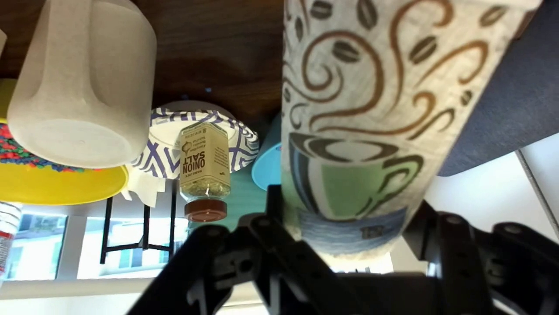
Query: What's the distance between the spot at pixel (276, 62) and the spot at pixel (310, 280)? Give it in inches.
Result: Around 9.9 inches, point to point.
Query: Is the spot at pixel (477, 144) in excess of 30 inches from the lens? (yes/no)
Result: yes
Query: Tell me the distance between the spot at pixel (477, 144) and the spot at pixel (155, 174). Give it in inches.
Result: They're about 45.7 inches apart.
Query: What's the distance from my viewpoint to the spot at pixel (310, 280)? Give it in inches.
Result: Maybe 3.3 inches.
Query: Tell me which of the spot at pixel (138, 113) and the spot at pixel (155, 174) sits nearer to the lens.
Result: Looks like the spot at pixel (138, 113).
Query: Is it the spot at pixel (276, 62) or the spot at pixel (534, 62) that's closer to the camera?
Result: I'd say the spot at pixel (276, 62).
Query: Is distance camera to the spot at pixel (468, 219) smaller than 95 inches? (yes/no)
Result: yes
Query: Let me check the distance from the spot at pixel (138, 113) to the spot at pixel (468, 219). Give it in inches.
Result: I'd say 57.8 inches.
